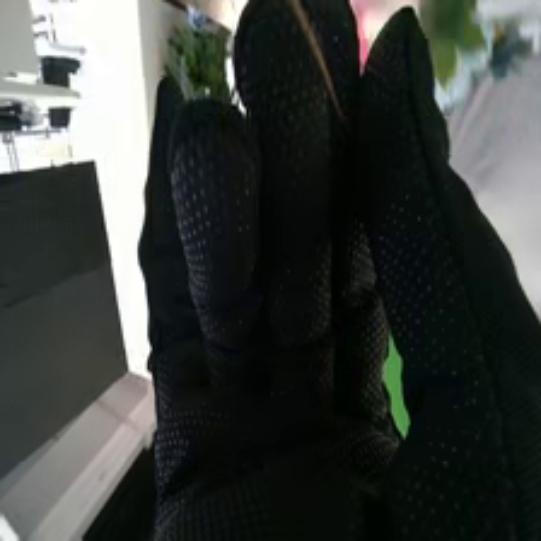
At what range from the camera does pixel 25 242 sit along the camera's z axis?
52.4 cm

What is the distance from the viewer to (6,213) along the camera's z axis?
0.502 meters

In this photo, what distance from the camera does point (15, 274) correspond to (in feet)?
1.680

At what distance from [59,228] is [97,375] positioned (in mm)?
205

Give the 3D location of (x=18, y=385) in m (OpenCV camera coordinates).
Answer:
(-0.488, 0.126, 0.518)

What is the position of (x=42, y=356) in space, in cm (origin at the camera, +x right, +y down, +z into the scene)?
(-46.8, 10.0, 54.7)

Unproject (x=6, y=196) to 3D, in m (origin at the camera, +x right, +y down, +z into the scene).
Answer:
(-0.496, -0.075, 0.503)

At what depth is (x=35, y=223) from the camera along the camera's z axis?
53.5 cm

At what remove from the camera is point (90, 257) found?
0.609 meters

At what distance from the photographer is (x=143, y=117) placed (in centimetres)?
232.7

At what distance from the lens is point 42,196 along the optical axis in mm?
548

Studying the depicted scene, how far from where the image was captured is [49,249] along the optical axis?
0.552 metres

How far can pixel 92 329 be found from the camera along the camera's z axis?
2.037 ft
